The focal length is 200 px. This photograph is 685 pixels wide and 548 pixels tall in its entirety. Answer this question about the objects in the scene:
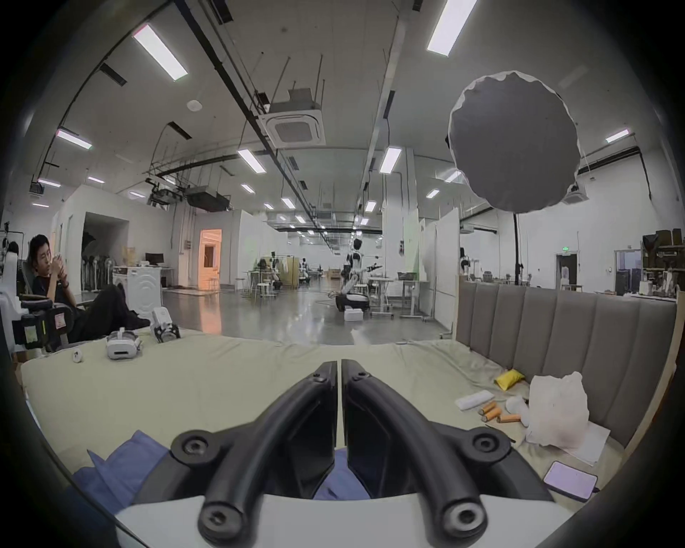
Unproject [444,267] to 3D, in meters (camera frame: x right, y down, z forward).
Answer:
(1.570, -0.112, 2.880)

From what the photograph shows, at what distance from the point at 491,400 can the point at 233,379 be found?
2.868ft

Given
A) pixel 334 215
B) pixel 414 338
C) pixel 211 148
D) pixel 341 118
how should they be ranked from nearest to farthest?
pixel 414 338, pixel 341 118, pixel 211 148, pixel 334 215

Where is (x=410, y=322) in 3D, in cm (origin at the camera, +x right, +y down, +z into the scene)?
(117.4, 83.4, 334.0)

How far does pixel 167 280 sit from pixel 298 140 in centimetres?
653.8

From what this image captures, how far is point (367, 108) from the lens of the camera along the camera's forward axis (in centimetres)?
375.3

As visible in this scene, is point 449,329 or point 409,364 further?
point 449,329

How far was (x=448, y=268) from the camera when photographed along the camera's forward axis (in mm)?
2743

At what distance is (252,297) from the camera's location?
5387 millimetres

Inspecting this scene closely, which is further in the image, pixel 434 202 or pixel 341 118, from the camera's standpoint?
pixel 434 202

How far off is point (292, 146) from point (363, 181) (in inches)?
142.37

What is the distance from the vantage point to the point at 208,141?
14.594 ft

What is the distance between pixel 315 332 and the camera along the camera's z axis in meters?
2.800

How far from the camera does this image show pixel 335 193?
765.6 cm

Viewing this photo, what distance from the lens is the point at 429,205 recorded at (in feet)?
23.465

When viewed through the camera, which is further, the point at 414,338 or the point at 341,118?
the point at 341,118

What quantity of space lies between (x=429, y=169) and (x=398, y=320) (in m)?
5.496

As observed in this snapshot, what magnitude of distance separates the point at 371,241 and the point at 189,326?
6.254 m

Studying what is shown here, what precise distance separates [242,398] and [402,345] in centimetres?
81.6

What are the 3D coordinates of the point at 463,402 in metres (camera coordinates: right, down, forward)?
(0.360, 0.382, 0.454)

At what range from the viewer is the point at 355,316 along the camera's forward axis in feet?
11.311

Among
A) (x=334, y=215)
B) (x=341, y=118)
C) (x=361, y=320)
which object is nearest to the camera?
(x=361, y=320)

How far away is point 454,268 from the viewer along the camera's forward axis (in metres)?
2.523
